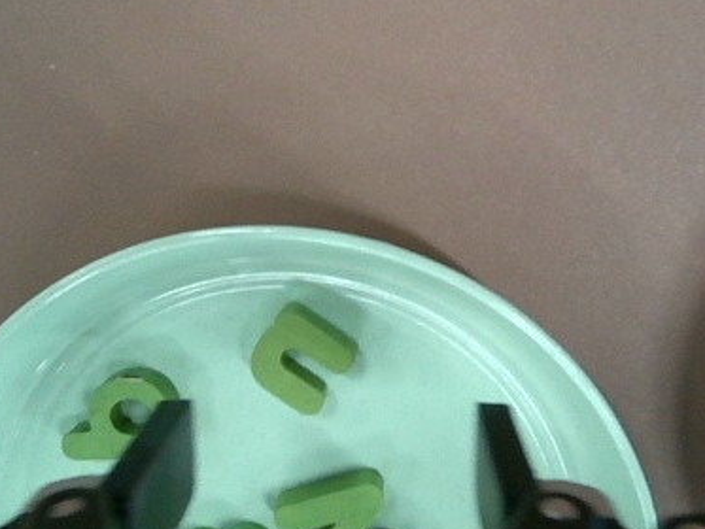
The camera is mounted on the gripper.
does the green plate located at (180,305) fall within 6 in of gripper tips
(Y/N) Y
